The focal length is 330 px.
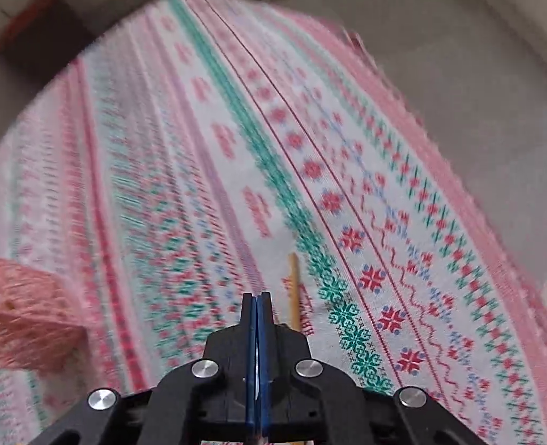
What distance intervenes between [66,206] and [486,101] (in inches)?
25.31

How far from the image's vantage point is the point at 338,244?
0.672 ft

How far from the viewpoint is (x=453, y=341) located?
0.165 m

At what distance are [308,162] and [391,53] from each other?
1.540ft

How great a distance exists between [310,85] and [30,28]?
81.8 cm

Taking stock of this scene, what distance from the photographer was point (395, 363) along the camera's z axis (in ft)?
0.564

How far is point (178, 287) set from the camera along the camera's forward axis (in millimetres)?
224

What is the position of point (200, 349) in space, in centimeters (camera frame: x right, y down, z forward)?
(-4.8, 8.5, 20.5)

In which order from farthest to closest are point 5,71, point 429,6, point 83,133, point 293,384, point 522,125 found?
point 5,71, point 429,6, point 522,125, point 83,133, point 293,384

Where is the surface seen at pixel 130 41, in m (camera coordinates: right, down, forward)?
(-0.177, -0.228, 0.339)

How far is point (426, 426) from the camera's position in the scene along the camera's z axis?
0.056 meters

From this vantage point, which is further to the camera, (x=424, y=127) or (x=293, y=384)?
(x=424, y=127)

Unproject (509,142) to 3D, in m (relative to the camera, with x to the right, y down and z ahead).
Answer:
(0.393, -0.132, 0.427)

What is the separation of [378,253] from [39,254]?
325 millimetres

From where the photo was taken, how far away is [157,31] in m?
0.333

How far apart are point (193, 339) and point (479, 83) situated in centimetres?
60.6

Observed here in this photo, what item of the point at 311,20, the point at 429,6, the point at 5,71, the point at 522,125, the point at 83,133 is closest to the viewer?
the point at 311,20

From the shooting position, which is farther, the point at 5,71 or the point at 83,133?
the point at 5,71

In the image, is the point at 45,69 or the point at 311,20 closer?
the point at 311,20

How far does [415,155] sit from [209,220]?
0.505ft

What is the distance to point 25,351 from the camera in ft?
0.619

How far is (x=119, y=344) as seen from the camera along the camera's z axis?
223 mm

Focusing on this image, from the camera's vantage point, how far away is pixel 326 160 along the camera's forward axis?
0.225m
